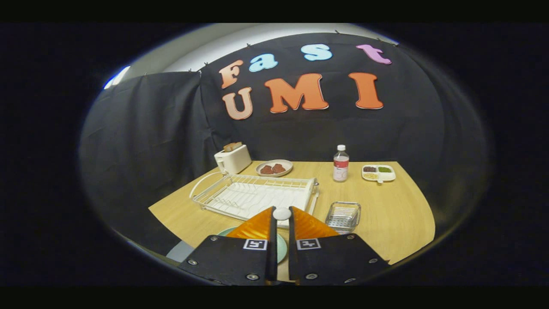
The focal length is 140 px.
Q: How far does the wooden table near (386, 206) lie from the point of view of this shot (mm)? No need to be exact. Leave out the unit.
A: 340
Q: I need to know which of the spot at (333, 102) and the spot at (201, 91) is farther from the camera.
A: spot at (201, 91)
Q: distance camera the spot at (346, 90)
Give it in mm. No need to be exact. Leave out the unit.
A: 610
Q: Say how far the wooden table near (386, 206) is from the spot at (322, 95). Give it in mm. No need to be exact. Leave out the unit.
A: 693
